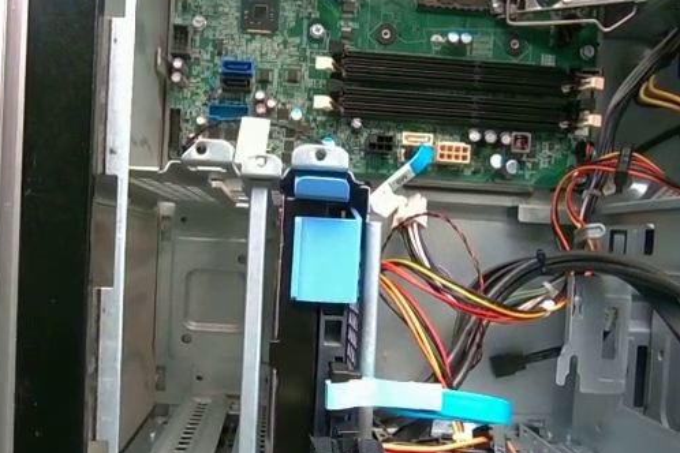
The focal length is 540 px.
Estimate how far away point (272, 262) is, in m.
0.17
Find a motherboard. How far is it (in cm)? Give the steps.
Pixel: (362, 36)
Edge pixels: (170, 45), (594, 59)
Size in the image = √((594 − 170)² + (59 − 45)²) = 424 px
Physical size ≈ 24.4 cm
Depth = focal length × physical size ÷ size in the image = 540 × 24.4 ÷ 424 = 31.1 cm
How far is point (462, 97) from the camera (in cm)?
30.5
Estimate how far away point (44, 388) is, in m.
0.15
